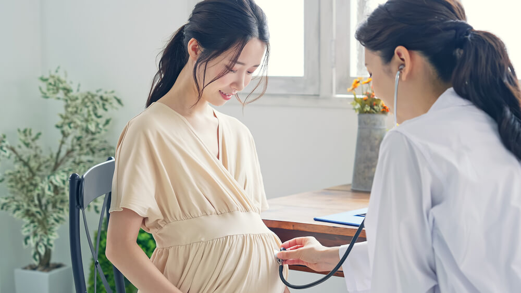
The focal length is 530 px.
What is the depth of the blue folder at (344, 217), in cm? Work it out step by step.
Endpoints: (313, 219), (367, 209)
Physical size ~ 16.8 cm
Size in the image = sqrt((367 - 313)**2 + (219 - 209)**2) = 55 px
Depth = focal length * physical size / size in the image = 530 * 16.8 / 55 = 161.9 cm
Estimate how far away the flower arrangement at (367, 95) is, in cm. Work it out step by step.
Endpoints: (357, 77), (379, 114)
Physical size ~ 17.5 cm
Size in the image = sqrt((379 - 357)**2 + (114 - 77)**2) = 43 px
Depth = focal length * physical size / size in the image = 530 * 17.5 / 43 = 215.7 cm
